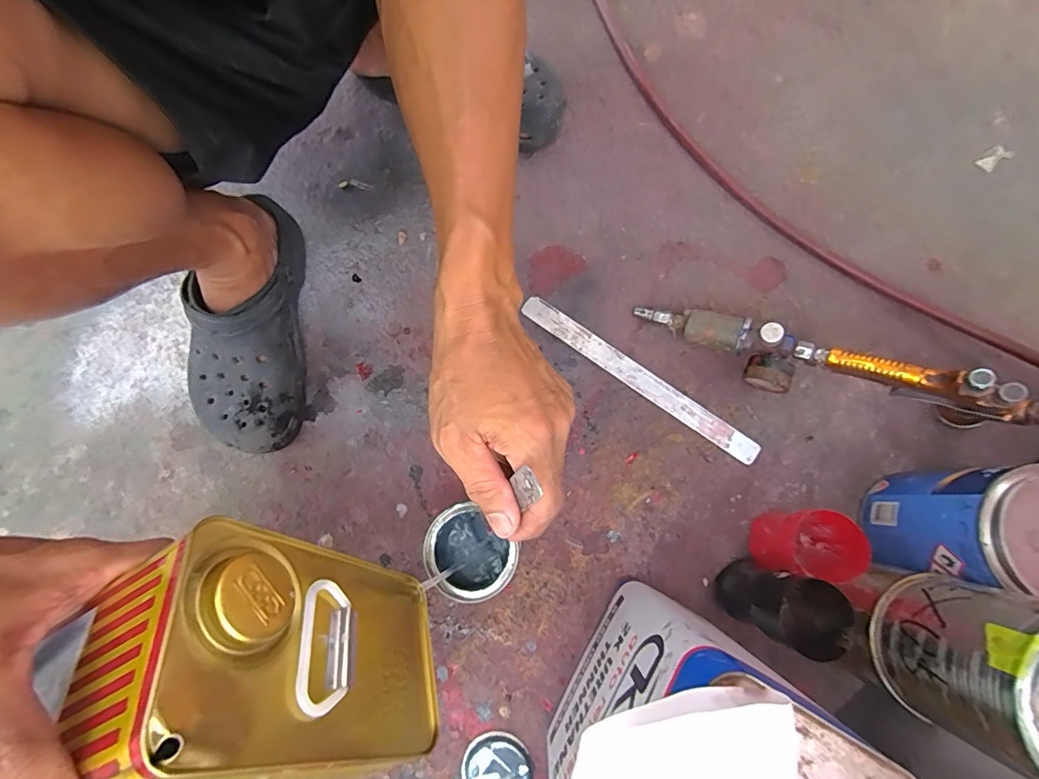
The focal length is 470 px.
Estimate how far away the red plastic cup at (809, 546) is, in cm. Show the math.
Opposite edges: (748, 528), (871, 556)
Real span ≈ 10.6 cm
Apparent span = sqrt((871 - 748)^2 + (556 - 528)^2) = 126 px
Depth = focal length * real span / apparent span = 470 * 10.6 / 126 = 39.5 cm
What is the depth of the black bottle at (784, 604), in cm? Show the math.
Opposite edges: (717, 573), (850, 644)
Real span ≈ 12.5 cm
Apparent span = sqrt((850 - 717)^2 + (644 - 573)^2) = 151 px
Depth = focal length * real span / apparent span = 470 * 12.5 / 151 = 38.9 cm
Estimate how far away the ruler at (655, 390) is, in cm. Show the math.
Opposite edges: (524, 302), (756, 458)
Real span ≈ 29.4 cm
Apparent span = sqrt((756 - 524)^2 + (458 - 302)^2) = 280 px
Depth = focal length * real span / apparent span = 470 * 29.4 / 280 = 49.4 cm
